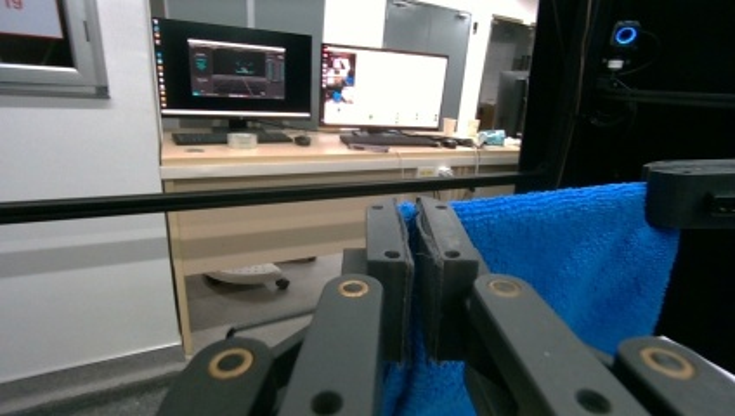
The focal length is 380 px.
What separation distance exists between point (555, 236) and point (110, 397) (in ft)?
4.800

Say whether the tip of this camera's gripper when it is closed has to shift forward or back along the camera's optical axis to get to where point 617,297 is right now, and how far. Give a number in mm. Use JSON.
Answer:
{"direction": "forward", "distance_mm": 60}

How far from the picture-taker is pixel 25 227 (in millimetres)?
1012

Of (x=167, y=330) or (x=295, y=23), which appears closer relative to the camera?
(x=167, y=330)

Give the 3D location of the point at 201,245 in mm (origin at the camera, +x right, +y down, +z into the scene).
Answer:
(-567, 126, 1281)

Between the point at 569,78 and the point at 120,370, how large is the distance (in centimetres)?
182.9

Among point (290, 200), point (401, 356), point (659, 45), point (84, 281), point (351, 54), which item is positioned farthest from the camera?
point (351, 54)

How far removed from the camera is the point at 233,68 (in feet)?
4.905

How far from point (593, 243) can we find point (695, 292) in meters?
1.461

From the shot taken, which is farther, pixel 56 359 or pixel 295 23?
pixel 295 23

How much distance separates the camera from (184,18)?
1.542 meters

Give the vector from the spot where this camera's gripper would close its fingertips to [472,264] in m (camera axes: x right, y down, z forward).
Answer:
(0.012, 0.004, -0.037)

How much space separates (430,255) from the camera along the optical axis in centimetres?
8.3

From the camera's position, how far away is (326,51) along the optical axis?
1.604m

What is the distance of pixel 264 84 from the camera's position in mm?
1565

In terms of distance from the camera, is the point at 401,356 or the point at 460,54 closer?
the point at 401,356

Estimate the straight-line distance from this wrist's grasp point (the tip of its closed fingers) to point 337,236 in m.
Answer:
1.416

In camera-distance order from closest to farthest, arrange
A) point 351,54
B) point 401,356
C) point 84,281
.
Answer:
point 401,356 < point 84,281 < point 351,54

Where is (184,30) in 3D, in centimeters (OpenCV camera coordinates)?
(-68.0, -65.9, 138.4)

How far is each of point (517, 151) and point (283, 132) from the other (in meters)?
1.090

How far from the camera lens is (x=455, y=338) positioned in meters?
0.080

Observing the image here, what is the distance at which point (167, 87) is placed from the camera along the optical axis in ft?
4.626

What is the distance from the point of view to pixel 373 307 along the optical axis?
2.54 inches

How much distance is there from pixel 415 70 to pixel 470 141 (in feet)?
1.406

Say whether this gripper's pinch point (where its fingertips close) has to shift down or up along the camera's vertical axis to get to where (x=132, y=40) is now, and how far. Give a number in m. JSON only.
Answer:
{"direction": "up", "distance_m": 0.452}

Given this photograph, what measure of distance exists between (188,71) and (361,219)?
0.876m

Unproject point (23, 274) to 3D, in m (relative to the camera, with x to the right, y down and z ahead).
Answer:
(-0.962, 0.186, 1.042)
